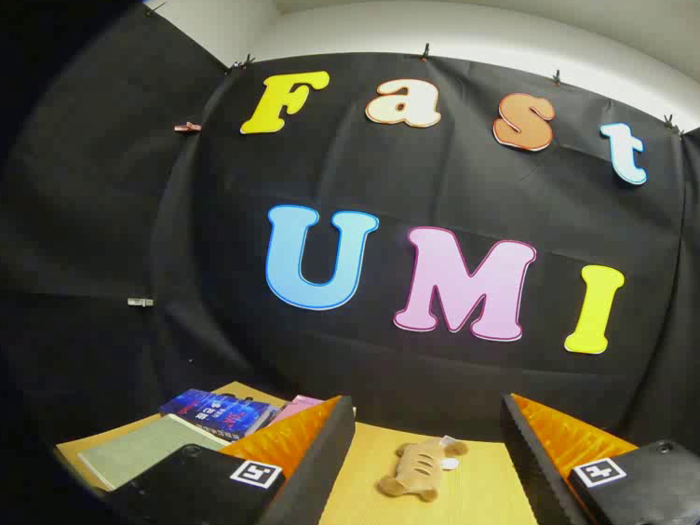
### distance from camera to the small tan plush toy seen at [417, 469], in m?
0.454 metres

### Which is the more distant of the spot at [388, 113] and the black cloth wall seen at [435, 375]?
the spot at [388, 113]

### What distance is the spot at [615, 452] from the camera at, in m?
0.051 metres

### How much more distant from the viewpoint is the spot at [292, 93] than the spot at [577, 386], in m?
0.379 metres

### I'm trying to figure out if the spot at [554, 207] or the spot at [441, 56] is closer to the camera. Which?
the spot at [554, 207]

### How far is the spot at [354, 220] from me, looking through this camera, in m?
0.879 metres

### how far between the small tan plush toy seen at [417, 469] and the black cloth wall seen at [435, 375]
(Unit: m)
0.356 metres

